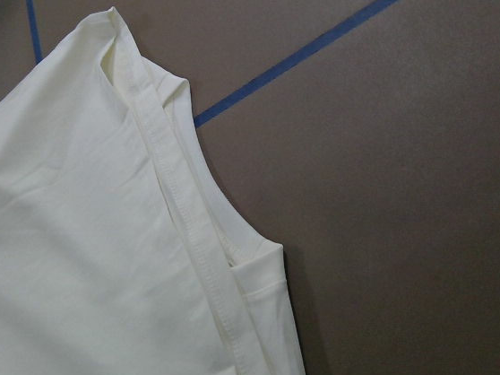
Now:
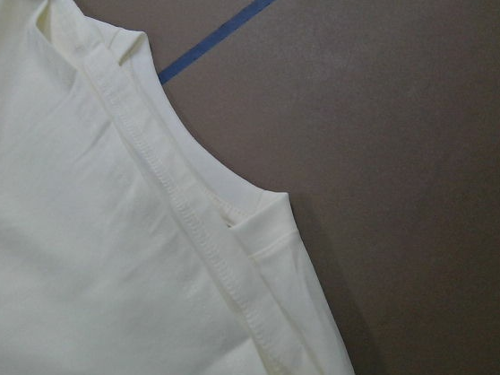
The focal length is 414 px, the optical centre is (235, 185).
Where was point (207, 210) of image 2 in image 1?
[215, 248]
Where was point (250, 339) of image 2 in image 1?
[233, 366]
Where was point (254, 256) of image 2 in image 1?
[246, 296]
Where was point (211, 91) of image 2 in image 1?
[234, 141]
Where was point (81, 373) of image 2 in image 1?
[103, 366]
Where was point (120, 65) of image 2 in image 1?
[163, 107]
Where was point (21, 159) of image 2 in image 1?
[79, 177]
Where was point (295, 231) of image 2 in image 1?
[282, 281]
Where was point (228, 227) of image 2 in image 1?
[230, 266]
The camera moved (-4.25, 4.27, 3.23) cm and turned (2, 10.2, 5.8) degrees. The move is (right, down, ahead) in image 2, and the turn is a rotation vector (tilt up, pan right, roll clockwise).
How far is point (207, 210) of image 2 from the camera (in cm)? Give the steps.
Same point in image 1: (215, 248)
Lens distortion: small
Corrected for the turn = (215, 248) rotated by (-2, -10.2, -5.8) degrees = (147, 270)
Disparity in x = 147 - 207 = -60 px
Pixels from centre = 147 - 235 = -88 px
Depth = (focal length * move right - pixels from centre * move ahead) / disparity = (414 * (-4.25) - (-88) * 3.23) / (-60) = (-1759.5 - (-284.24)) / (-60) = -1475.26 / (-60) = 24.6 cm
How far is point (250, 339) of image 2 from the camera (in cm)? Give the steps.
Same point in image 1: (233, 366)
Lens distortion: small
Corrected for the turn = (233, 366) rotated by (-2, -10.2, -5.8) degrees = (178, 389)
Disparity in x = 178 - 250 = -72 px
Pixels from centre = 178 - 235 = -57 px
Depth = (focal length * move right - pixels from centre * move ahead) / disparity = (414 * (-4.25) - (-57) * 3.23) / (-72) = (-1759.5 - (-184.11)) / (-72) = -1575.39 / (-72) = 21.9 cm
